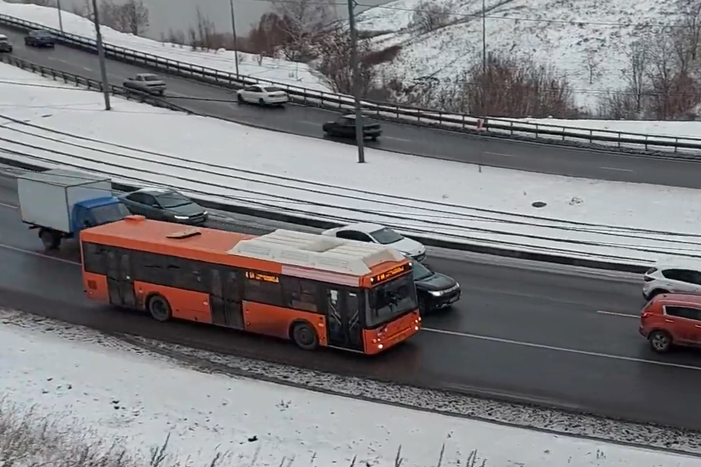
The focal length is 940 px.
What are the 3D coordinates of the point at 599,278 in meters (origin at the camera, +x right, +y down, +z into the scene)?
(6.21, 1.13, 23.41)

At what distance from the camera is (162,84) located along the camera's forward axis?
168ft

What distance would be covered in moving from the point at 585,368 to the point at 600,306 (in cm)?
410

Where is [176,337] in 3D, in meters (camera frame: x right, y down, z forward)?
(-3.62, 2.15, 19.47)

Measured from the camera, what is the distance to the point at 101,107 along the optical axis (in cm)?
4691

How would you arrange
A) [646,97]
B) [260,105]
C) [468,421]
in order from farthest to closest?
[646,97] > [260,105] > [468,421]

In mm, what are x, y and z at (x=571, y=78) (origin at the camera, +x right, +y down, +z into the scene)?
(18554, -13015, 78750)

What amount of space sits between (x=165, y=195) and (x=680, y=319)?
16.2m

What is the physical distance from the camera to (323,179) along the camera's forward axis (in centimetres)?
3634

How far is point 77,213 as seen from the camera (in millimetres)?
25375

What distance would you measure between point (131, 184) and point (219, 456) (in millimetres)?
21552

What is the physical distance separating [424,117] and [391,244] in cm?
2209

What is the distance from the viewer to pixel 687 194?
32.8 m

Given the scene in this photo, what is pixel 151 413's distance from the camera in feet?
50.2

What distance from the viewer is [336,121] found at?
43688mm

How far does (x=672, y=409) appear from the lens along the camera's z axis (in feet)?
50.7

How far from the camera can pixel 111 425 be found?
1466 centimetres

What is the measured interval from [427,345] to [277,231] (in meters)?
4.23

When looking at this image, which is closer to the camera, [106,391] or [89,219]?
[106,391]

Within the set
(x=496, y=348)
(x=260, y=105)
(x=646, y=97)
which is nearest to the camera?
(x=496, y=348)

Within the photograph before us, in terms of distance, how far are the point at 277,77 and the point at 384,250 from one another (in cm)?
4393

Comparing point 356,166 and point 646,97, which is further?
point 646,97
